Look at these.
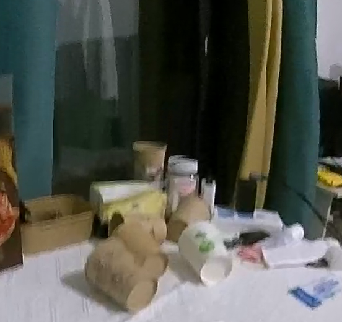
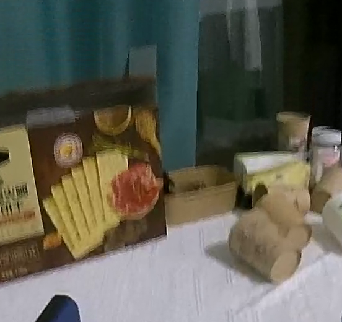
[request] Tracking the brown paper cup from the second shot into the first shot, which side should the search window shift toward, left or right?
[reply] left
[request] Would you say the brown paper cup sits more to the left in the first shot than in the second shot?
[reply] yes
